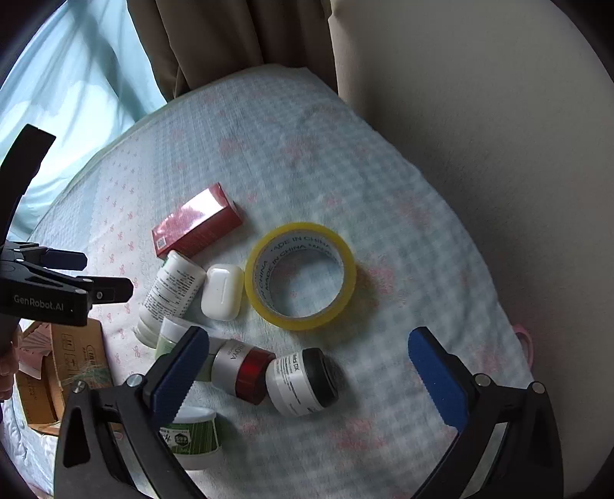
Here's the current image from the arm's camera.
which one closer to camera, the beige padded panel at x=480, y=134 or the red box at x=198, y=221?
The red box

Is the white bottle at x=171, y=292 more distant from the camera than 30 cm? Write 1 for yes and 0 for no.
0

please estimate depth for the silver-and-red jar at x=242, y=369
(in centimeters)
15.5 cm

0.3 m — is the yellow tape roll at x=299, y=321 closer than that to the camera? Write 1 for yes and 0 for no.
1

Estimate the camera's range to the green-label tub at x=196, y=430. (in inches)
5.4 in

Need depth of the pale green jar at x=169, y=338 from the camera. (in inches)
6.2 in

